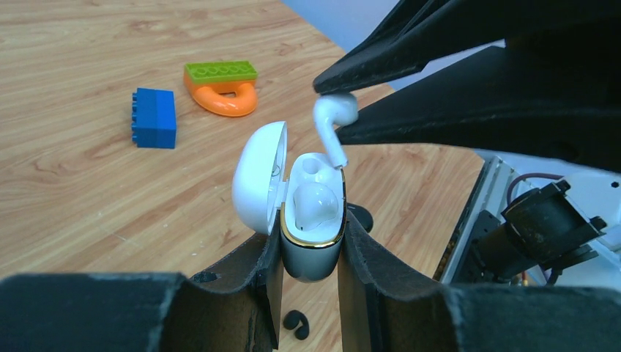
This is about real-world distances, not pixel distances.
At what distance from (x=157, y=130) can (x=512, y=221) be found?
1.366 feet

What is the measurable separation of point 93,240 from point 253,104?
0.853ft

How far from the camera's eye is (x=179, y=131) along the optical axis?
14.98 inches

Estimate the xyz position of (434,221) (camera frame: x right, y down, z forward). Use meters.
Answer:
(0.173, 0.062, 0.461)

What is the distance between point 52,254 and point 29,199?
0.195 feet

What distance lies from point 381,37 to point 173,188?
28.0 cm

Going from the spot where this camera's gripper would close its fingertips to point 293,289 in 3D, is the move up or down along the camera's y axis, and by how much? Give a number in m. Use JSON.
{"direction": "down", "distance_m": 0.092}

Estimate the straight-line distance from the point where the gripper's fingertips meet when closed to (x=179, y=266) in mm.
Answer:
194

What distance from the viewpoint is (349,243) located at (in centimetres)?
10.4

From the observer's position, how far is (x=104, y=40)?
1.400 ft

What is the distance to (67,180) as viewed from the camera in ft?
0.96

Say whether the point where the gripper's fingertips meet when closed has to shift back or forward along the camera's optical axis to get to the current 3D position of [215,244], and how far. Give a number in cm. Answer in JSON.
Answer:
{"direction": "forward", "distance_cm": 16.2}

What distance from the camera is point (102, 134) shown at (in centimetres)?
33.8

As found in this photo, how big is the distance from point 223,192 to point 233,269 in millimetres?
284

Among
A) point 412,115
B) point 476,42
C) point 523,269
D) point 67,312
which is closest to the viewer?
point 67,312

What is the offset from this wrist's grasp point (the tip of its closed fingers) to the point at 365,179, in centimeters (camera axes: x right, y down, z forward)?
(7.2, -1.7, 31.0)

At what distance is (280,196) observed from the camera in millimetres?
112

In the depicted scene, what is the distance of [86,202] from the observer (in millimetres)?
288

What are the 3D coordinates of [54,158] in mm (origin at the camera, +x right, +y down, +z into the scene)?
(-252, -20, 301)

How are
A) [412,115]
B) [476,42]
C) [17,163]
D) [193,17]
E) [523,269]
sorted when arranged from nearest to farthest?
[476,42]
[412,115]
[17,163]
[523,269]
[193,17]

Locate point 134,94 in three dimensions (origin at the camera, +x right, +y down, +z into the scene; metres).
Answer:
(-0.204, -0.094, 0.352)

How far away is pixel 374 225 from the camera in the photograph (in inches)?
16.19

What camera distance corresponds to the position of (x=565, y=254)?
1.105 feet

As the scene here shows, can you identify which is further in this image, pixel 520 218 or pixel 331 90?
pixel 520 218

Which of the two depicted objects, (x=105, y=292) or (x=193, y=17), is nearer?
(x=105, y=292)

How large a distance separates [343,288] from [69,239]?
0.27 m

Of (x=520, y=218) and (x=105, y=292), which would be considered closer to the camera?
(x=105, y=292)
